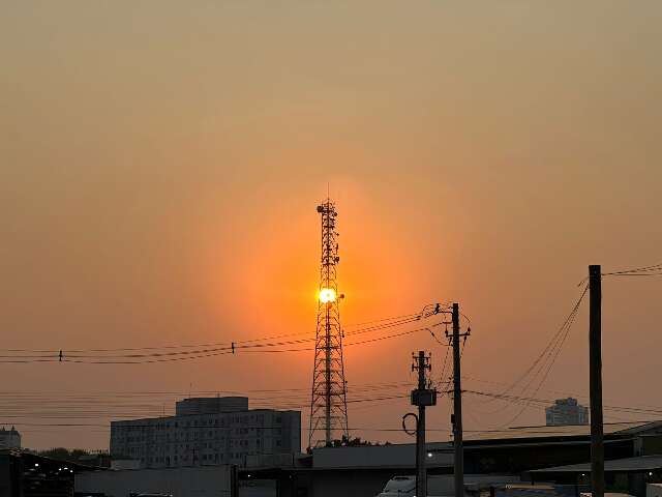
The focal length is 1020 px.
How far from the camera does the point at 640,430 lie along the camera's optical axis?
77.8m

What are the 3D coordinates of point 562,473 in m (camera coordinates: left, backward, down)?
(-15.20, -67.12, 14.80)

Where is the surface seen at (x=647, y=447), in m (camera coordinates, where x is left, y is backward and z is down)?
(-22.06, -71.25, 13.90)

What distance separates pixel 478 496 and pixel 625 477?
54.5 feet

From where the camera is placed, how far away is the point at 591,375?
35656 mm

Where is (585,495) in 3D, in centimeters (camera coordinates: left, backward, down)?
(-1285, -5144, 1243)

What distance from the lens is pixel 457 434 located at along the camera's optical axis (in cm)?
5362

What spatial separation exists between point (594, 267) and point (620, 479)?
3733 centimetres

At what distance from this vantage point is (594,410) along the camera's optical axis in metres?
35.0

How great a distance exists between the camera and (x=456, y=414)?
54.9 metres

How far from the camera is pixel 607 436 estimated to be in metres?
77.9

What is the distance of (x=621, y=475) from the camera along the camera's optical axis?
228 ft

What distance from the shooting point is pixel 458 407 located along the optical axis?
181ft

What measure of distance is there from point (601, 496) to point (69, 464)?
25.0 meters

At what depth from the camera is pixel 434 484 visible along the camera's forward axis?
256 ft

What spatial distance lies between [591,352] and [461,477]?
18.2 metres

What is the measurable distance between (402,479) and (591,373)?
35.2m

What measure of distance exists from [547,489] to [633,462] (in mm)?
16194
